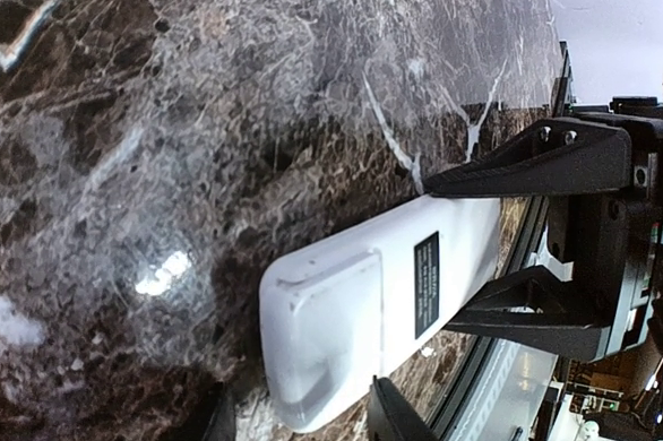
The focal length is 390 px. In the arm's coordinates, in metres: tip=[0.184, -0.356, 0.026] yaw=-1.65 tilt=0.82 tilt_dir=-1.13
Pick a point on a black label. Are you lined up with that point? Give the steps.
Black label: pixel (427, 251)
Where the gripper would land, going straight down: (301, 397)
Error right in the picture ≈ 0.055 m
Error up in the picture ≈ 0.031 m
Picture right, in the arm's axes = (cos(yaw), sin(yaw)) = (cos(-1.65), sin(-1.65)) = (-0.079, -0.997)
Picture up, in the arm's axes = (-sin(yaw), cos(yaw)) = (0.997, -0.079)
Move = error right · picture right + error up · picture up = 0.055 · (-0.079, -0.997) + 0.031 · (0.997, -0.079) = (0.027, -0.057) m
Target = tip + move = (0.184, -0.356) + (0.027, -0.057) = (0.211, -0.413) m
Distance to move = √(0.027² + (-0.057)²) = 0.063 m
Lined up (within 0.02 m)? 0.063 ≥ 0.02, so no
